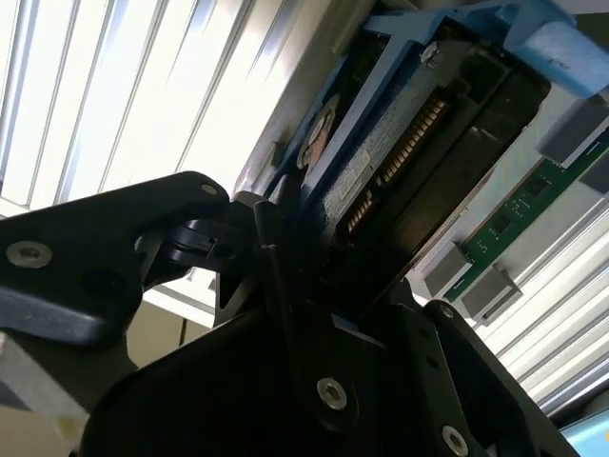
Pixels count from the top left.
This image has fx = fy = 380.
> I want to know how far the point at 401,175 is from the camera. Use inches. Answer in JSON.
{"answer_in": 3.6}
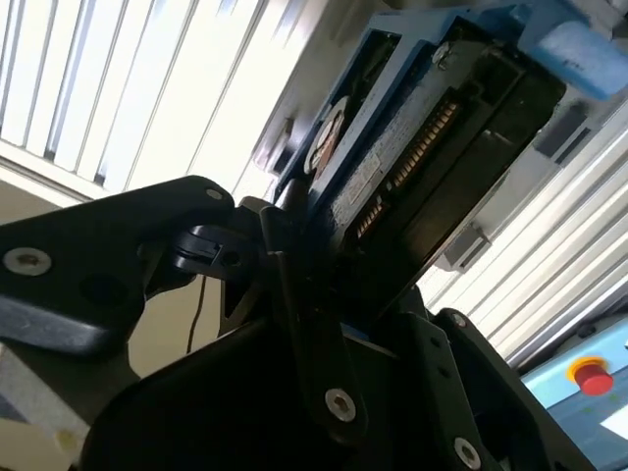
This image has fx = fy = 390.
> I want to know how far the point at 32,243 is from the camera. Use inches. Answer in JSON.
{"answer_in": 2.7}
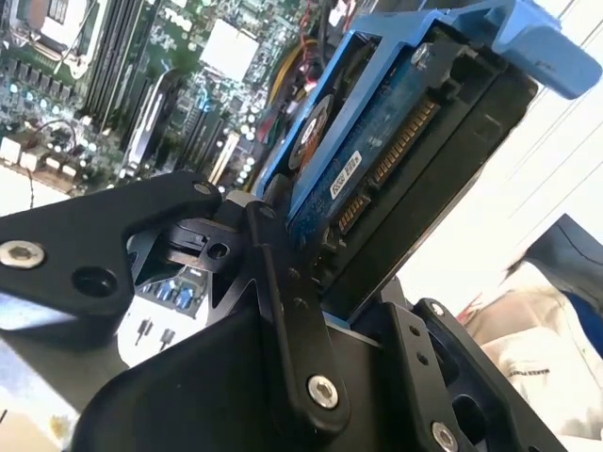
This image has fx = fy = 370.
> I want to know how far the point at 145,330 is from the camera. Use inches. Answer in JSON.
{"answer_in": 22.1}
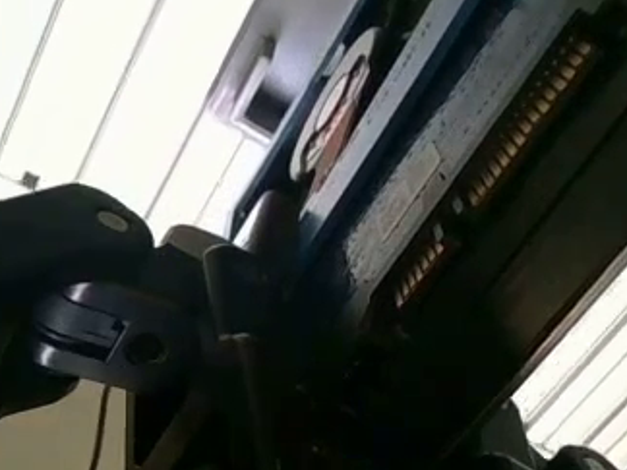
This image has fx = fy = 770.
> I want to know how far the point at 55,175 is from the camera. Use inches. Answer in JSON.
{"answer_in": 15.5}
